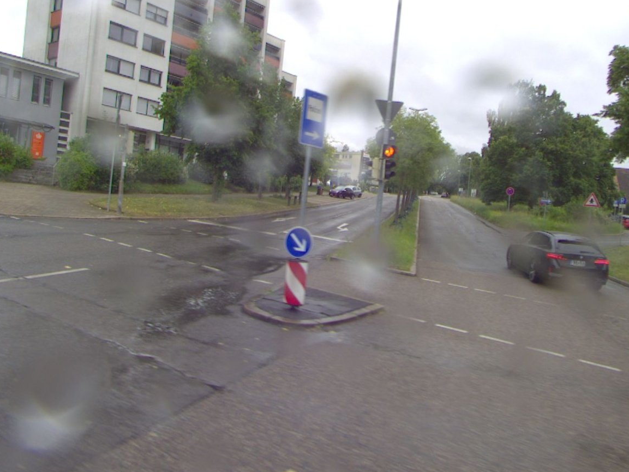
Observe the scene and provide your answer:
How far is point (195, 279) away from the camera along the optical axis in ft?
33.0

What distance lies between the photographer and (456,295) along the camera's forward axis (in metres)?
12.1

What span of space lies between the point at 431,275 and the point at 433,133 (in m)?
12.0

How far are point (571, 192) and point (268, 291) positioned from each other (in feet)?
171

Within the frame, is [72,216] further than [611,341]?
Yes

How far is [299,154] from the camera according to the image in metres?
42.1

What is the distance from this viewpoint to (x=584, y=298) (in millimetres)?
13812

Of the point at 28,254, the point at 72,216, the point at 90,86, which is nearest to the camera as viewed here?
the point at 28,254

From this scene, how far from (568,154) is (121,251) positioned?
53309mm

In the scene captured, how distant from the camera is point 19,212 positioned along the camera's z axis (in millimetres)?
18061

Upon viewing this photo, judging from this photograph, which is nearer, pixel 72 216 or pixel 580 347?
pixel 580 347

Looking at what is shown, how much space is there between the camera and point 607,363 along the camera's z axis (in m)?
7.35

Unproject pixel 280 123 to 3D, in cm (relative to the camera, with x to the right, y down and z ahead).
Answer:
(-233, -740, 3641)

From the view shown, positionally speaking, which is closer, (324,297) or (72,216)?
(324,297)

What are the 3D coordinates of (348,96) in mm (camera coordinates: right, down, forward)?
(477, -1885, 7487)

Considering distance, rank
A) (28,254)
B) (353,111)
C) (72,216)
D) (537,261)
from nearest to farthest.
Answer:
(353,111), (28,254), (537,261), (72,216)

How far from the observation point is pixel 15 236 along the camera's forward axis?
12.3 meters

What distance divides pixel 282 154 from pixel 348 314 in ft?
97.3

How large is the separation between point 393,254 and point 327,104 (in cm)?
906

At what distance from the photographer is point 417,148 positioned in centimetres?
2534

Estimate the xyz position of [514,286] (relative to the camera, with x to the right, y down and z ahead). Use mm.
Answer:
(5373, 1312, 14549)

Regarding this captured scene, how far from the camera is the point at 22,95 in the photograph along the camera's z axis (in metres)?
40.3

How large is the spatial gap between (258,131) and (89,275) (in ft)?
72.7
